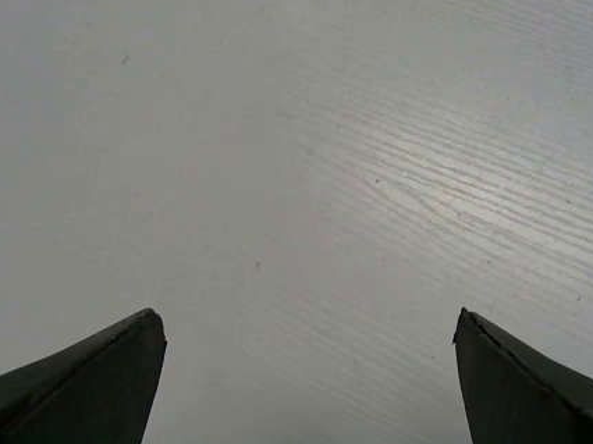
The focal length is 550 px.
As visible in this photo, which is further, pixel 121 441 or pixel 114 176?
pixel 114 176

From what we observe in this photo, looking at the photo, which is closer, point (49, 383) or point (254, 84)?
point (49, 383)

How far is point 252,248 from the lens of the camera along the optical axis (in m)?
0.276

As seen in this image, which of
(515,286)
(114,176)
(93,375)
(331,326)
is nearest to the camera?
(93,375)

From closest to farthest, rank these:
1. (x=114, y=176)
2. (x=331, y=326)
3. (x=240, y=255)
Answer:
1. (x=331, y=326)
2. (x=240, y=255)
3. (x=114, y=176)

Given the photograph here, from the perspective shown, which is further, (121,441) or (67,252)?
(67,252)

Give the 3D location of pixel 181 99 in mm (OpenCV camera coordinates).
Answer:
(-62, -66, 305)

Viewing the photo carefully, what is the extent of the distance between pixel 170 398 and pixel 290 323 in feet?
0.243

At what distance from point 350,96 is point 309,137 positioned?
28mm

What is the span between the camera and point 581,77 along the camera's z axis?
244 mm

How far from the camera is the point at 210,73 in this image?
0.993 ft

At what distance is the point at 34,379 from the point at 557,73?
9.62 inches

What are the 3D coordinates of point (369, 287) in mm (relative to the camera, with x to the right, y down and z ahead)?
(34, 31, 254)

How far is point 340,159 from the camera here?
0.271m

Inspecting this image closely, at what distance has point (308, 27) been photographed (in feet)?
0.953

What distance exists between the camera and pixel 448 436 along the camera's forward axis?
23.1 cm

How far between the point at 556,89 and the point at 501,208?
6.0 centimetres

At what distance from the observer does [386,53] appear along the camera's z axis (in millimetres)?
274

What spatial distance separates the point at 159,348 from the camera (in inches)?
5.78

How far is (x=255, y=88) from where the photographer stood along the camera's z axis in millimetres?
293

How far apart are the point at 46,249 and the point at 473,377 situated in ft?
0.861

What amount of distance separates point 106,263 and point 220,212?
0.071 meters

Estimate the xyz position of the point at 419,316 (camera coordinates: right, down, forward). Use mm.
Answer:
(56, 43, 245)
